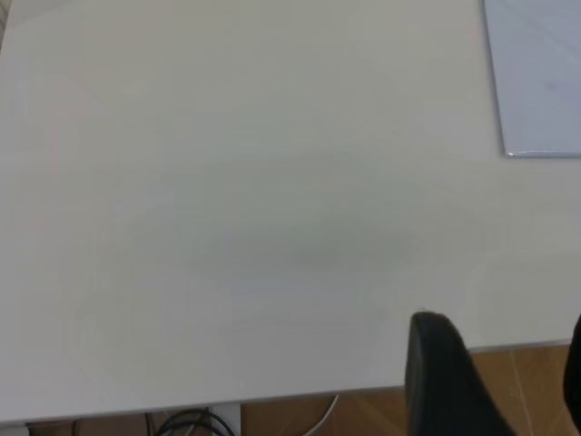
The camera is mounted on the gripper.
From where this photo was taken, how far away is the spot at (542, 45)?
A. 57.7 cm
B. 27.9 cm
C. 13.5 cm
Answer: A
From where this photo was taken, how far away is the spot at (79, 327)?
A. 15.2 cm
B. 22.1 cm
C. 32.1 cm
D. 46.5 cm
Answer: D
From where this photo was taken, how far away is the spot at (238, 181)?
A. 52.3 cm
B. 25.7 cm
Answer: A
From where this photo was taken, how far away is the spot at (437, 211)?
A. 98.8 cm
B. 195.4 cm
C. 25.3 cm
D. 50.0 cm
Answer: D
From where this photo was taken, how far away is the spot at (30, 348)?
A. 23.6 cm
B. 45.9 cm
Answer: B
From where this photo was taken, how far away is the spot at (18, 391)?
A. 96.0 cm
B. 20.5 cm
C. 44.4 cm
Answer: C
